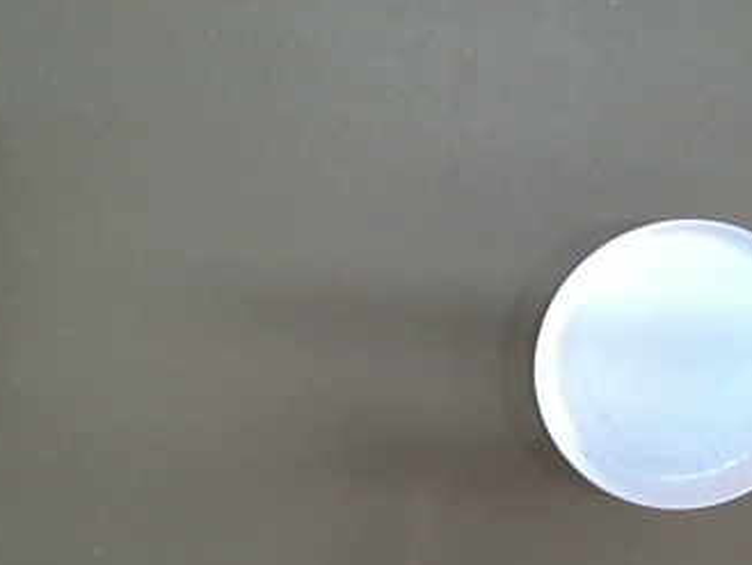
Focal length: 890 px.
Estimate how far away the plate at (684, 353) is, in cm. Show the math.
Physical size ≈ 18.5 cm
Edges: (683, 220), (683, 508)
Size in the image = 508 - 220 = 288 px
Depth = focal length · physical size / size in the image = 890 · 18.5 / 288 = 57.2 cm
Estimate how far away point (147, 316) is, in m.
0.566
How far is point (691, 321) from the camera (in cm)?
55.8
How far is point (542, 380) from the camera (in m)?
0.558
